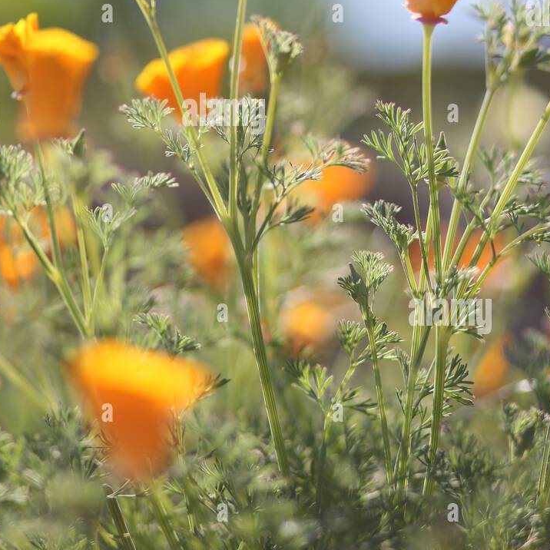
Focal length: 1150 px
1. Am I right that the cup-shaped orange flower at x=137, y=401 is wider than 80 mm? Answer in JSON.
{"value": false}
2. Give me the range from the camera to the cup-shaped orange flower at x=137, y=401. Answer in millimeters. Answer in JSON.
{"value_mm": 394}
